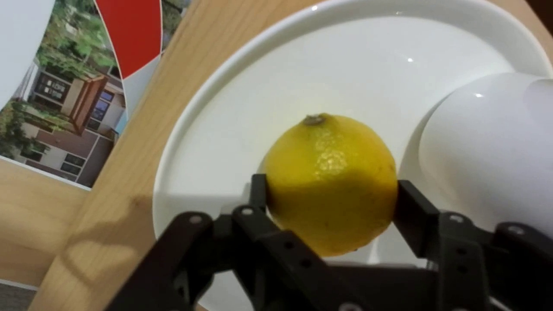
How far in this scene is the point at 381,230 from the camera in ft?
0.51

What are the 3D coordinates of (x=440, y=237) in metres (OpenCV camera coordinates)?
(0.054, 0.027, 0.105)

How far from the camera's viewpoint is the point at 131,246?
0.21 m

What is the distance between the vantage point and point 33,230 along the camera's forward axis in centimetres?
23.4

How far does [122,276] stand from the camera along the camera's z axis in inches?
8.82

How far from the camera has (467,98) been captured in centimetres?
17.0

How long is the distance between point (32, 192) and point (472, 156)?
0.889ft

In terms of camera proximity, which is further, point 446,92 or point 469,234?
point 446,92

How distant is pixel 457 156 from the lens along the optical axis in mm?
161

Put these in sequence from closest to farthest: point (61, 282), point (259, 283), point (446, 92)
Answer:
1. point (259, 283)
2. point (446, 92)
3. point (61, 282)

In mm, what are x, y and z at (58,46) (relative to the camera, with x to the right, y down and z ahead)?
(-120, -61, 175)

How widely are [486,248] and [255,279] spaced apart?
0.08 m

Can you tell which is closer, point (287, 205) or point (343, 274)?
point (343, 274)

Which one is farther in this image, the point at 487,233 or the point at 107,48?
the point at 107,48

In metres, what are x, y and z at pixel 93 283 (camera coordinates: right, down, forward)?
(-0.128, 0.089, 0.223)

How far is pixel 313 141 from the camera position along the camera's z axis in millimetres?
147

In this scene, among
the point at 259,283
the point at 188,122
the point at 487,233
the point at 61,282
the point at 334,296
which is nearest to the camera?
the point at 334,296

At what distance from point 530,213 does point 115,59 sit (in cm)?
21.7

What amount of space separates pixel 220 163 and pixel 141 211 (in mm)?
63

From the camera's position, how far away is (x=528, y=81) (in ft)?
0.51

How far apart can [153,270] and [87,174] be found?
163 millimetres

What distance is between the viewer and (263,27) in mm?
161

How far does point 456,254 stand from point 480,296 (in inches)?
0.77
